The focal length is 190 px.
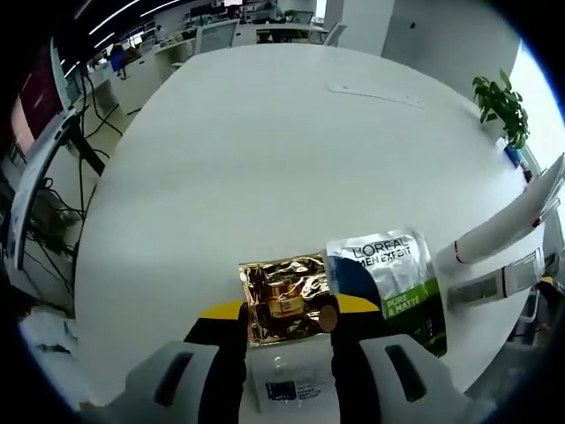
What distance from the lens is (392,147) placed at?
235mm

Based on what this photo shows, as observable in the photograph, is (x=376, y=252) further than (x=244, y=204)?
No

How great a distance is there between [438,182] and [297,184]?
0.220 meters

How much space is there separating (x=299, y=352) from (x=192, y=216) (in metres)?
0.163

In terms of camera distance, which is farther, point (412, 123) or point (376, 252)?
point (412, 123)

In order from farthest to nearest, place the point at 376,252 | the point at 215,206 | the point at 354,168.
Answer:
the point at 354,168
the point at 215,206
the point at 376,252

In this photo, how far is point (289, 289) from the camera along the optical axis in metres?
0.124

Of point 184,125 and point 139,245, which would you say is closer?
point 139,245

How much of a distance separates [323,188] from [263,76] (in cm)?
33.8

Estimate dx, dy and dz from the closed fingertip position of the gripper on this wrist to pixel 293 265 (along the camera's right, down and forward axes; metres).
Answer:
(0.008, -0.011, 0.007)

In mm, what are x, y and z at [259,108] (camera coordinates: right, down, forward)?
(-44, -169, 270)

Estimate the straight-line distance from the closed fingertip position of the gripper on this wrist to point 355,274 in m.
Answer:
0.066

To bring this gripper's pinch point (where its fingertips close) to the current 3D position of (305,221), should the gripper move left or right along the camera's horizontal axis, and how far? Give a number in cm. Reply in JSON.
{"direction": "right", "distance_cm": 2.1}

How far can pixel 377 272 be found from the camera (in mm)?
146

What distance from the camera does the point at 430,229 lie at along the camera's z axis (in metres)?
0.173

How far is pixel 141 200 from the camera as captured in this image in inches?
7.30

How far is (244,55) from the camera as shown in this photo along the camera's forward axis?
1.548 ft

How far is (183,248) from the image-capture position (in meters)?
0.160

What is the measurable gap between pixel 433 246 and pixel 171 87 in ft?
2.156

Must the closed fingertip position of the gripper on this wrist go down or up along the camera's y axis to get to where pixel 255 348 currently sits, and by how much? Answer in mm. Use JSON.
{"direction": "down", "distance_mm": 61}

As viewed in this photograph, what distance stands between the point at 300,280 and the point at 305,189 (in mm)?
98

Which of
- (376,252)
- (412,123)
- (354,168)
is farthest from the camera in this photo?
(412,123)

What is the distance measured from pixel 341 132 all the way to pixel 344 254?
0.577ft

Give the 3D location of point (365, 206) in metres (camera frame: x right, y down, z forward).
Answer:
(0.084, -0.006, 0.185)

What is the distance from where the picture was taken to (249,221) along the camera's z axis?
0.175 meters

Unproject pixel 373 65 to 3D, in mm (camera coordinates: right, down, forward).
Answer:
(334, -554, 487)

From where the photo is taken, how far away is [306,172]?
0.204 meters
